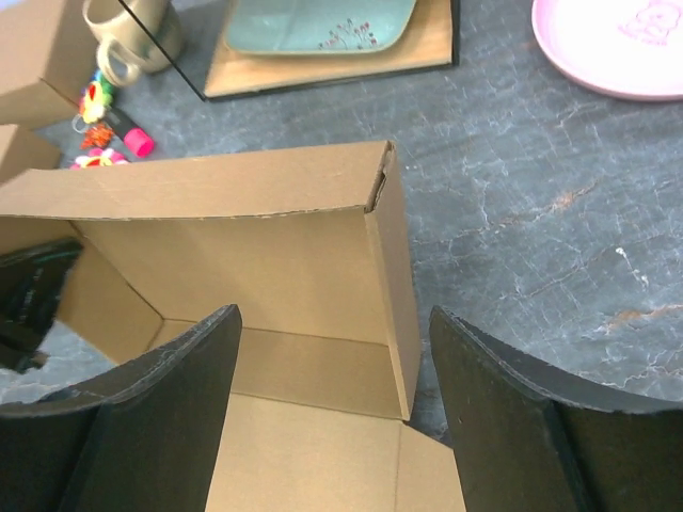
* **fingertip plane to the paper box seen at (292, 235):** 10.3 cm
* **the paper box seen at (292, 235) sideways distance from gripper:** left 2.7 cm
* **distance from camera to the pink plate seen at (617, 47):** 35.9 cm
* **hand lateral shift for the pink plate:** right 24.6 cm
